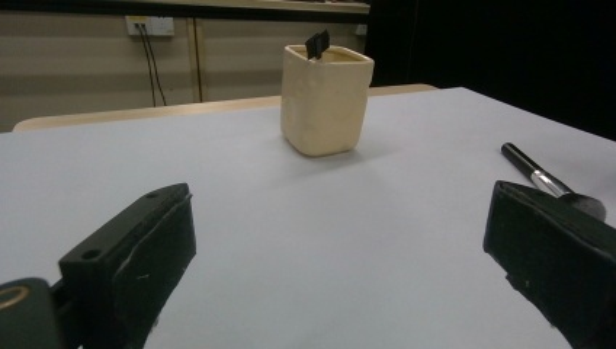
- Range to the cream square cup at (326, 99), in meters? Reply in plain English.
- The cream square cup at (326, 99) lies at roughly 0.323 m from the camera.
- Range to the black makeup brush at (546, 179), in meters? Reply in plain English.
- The black makeup brush at (546, 179) lies at roughly 0.342 m from the camera.
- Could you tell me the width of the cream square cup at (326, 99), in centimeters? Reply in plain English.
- The cream square cup at (326, 99) is roughly 9.5 cm across.
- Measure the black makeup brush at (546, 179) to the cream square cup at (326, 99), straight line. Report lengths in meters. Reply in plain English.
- The black makeup brush at (546, 179) and the cream square cup at (326, 99) are 0.258 m apart.
